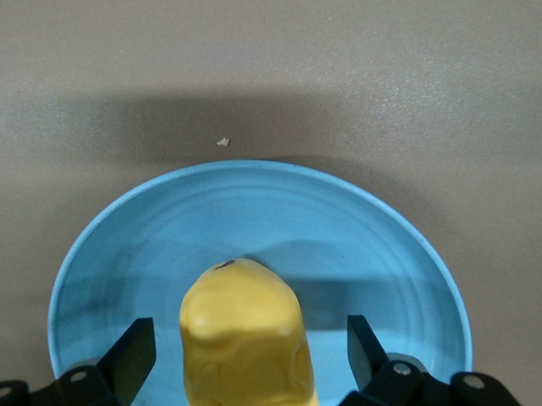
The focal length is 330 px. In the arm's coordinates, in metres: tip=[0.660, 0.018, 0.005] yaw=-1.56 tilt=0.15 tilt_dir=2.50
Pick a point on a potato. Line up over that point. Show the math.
Potato: pixel (246, 339)
Where the gripper would land: (251, 323)
Error right in the picture ≈ 0.003 m
Error up in the picture ≈ 0.013 m, ignoring height (the point only appears below the landing spot because of the viewpoint)
Picture right, in the arm's axes = (cos(yaw), sin(yaw)) = (cos(-1.56), sin(-1.56)) = (0.011, -1.000)
Picture up, in the arm's axes = (-sin(yaw), cos(yaw)) = (1.000, 0.011)
Move = error right * picture right + error up * picture up = 0.003 * (0.011, -1.000) + 0.013 * (1.000, 0.011) = (0.013, -0.003) m
Target = tip + move = (0.660, 0.018) + (0.013, -0.003) = (0.673, 0.015) m
Distance to move = sqrt(0.013^2 + (-0.003)^2) = 0.013 m
Lined up before the move (within 0.02 m)? 0.013 < 0.02, so yes
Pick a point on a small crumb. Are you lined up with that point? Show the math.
Small crumb: pixel (222, 142)
Where the gripper would land: (251, 323)
Error right in the picture ≈ -0.012 m
Error up in the picture ≈ 0.089 m
Picture right, in the arm's axes = (cos(yaw), sin(yaw)) = (cos(-1.56), sin(-1.56)) = (0.011, -1.000)
Picture up, in the arm's axes = (-sin(yaw), cos(yaw)) = (1.000, 0.011)
Move = error right * picture right + error up * picture up = -0.012 * (0.011, -1.000) + 0.089 * (1.000, 0.011) = (0.089, 0.013) m
Target = tip + move = (0.660, 0.018) + (0.089, 0.013) = (0.749, 0.031) m
Distance to move = sqrt(0.089^2 + 0.013^2) = 0.090 m
Lined up (within 0.02 m)? 0.090 >= 0.02, so no
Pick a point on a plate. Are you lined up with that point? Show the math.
Plate: pixel (381, 255)
Where the gripper would land: (251, 323)
Error right in the picture ≈ 0.063 m
Error up in the picture ≈ 0.035 m
Picture right, in the arm's axes = (cos(yaw), sin(yaw)) = (cos(-1.56), sin(-1.56)) = (0.011, -1.000)
Picture up, in the arm's axes = (-sin(yaw), cos(yaw)) = (1.000, 0.011)
Move = error right * picture right + error up * picture up = 0.063 * (0.011, -1.000) + 0.035 * (1.000, 0.011) = (0.036, -0.063) m
Target = tip + move = (0.660, 0.018) + (0.036, -0.063) = (0.696, -0.045) m
Distance to move = sqrt(0.036^2 + (-0.063)^2) = 0.073 m
Lined up (within 0.02 m)? 0.073 >= 0.02, so no
